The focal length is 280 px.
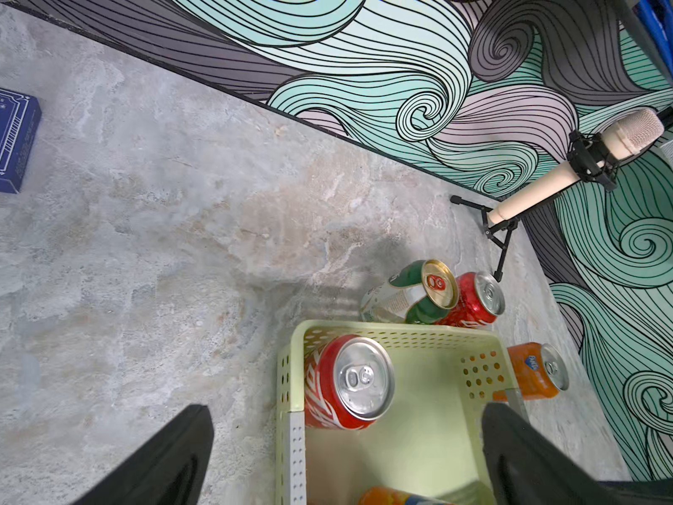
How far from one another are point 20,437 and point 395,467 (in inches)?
12.48

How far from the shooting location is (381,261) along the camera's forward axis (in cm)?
43.3

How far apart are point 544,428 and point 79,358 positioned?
0.634 metres

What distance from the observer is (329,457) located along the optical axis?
0.912 ft

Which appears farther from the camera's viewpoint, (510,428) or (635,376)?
(635,376)

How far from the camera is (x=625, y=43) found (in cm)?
46.1

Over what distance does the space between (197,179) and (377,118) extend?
13.65 inches

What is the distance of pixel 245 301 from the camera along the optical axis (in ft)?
1.005

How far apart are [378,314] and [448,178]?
49.2 centimetres

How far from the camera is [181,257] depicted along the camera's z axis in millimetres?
293

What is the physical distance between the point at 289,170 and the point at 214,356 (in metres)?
0.255

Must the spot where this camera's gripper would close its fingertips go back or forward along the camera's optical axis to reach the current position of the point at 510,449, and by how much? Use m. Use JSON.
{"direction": "back", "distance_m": 0.019}

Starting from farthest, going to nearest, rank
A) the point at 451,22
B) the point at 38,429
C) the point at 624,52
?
1. the point at 624,52
2. the point at 451,22
3. the point at 38,429

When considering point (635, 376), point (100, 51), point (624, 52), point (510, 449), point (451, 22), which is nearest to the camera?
point (510, 449)

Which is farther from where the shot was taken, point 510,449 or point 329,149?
point 329,149

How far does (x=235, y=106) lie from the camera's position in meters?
0.416

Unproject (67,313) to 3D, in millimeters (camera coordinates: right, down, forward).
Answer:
(-216, 46, 233)

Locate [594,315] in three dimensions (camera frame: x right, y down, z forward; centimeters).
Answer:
(62.4, 14.3, 65.7)

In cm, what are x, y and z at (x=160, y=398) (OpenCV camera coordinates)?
(-14.7, 11.4, 23.9)

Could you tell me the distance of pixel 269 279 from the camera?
0.330 meters

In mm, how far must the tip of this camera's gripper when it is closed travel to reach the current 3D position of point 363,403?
118

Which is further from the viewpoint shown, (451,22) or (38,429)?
(451,22)

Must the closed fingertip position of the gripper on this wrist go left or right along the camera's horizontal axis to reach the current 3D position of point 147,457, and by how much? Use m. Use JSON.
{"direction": "left", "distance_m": 0.050}

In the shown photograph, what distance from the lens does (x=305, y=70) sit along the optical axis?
44.5cm

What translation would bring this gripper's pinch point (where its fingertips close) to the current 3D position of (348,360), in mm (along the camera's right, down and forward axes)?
(6, 23, 115)

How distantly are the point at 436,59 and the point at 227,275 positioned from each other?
0.448 meters

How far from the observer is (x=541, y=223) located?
77.5cm
